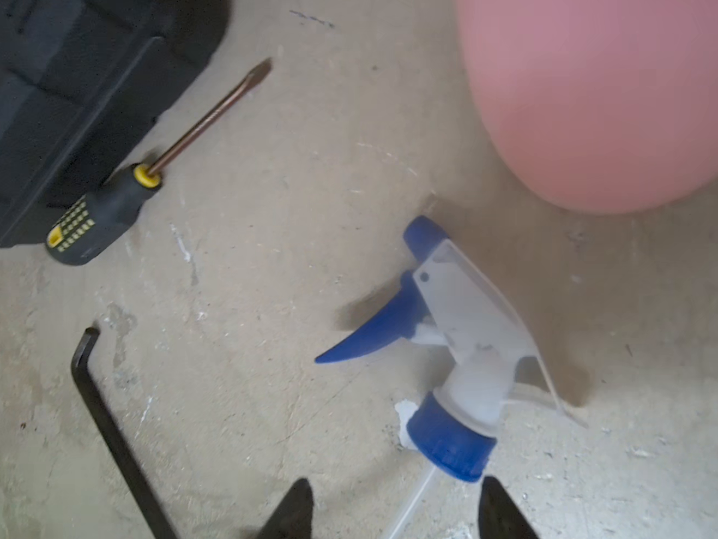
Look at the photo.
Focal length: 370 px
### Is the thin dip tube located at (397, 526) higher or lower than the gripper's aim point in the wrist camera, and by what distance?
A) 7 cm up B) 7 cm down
B

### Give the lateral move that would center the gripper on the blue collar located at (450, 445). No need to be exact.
2 cm to the right

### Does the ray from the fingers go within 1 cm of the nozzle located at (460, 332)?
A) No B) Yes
A

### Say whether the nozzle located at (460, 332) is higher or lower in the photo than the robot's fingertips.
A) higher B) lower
A

